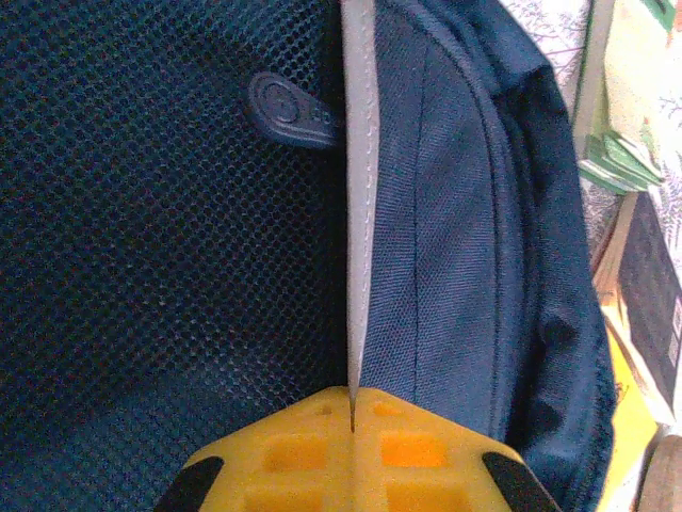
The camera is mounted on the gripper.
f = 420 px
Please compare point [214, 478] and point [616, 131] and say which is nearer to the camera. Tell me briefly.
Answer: It looks like point [214, 478] is nearer.
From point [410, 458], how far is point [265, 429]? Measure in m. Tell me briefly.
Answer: My estimate is 0.026 metres.
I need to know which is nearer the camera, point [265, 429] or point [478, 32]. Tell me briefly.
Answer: Looks like point [265, 429].
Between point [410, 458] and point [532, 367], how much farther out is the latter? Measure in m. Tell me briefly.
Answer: Approximately 0.117 metres.
